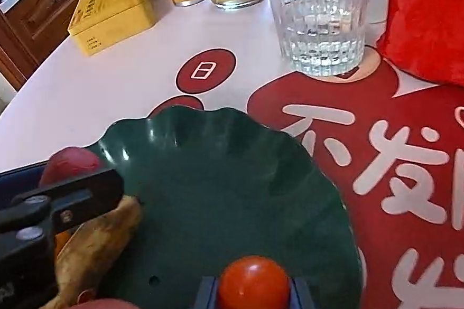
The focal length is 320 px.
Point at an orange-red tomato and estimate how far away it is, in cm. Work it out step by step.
Pixel: (252, 291)
Edges: (217, 292), (288, 292)
Size in the image = 288 - 217 = 71 px
True size ≈ 2.6 cm
Distance = focal length * true size / size in the image = 320 * 2.6 / 71 = 11.7 cm
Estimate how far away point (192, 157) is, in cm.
21.6
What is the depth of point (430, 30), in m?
0.190
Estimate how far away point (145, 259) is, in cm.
19.6
